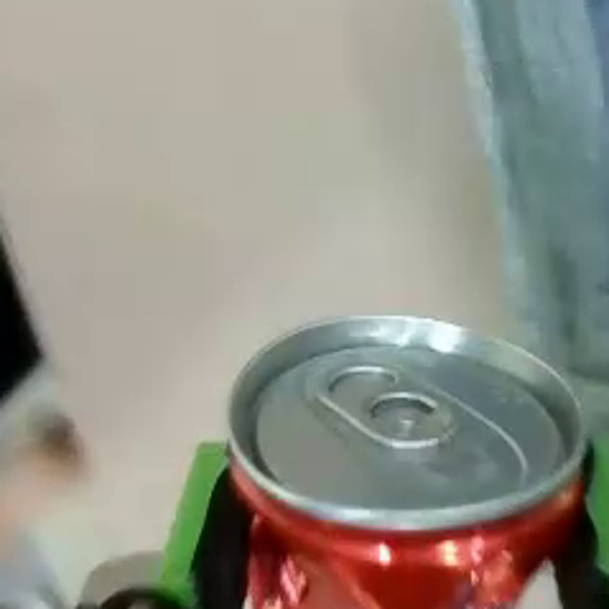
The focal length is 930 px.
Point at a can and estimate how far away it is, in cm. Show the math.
Pixel: (408, 452)
Endpoints: (250, 561), (544, 561)
Size in the image = 544 − 250 = 294 px
Physical size ≈ 4.2 cm
Depth = focal length × physical size / size in the image = 930 × 4.2 / 294 = 13.3 cm
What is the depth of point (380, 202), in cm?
40.5
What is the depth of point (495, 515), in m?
0.114
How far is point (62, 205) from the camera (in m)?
0.460
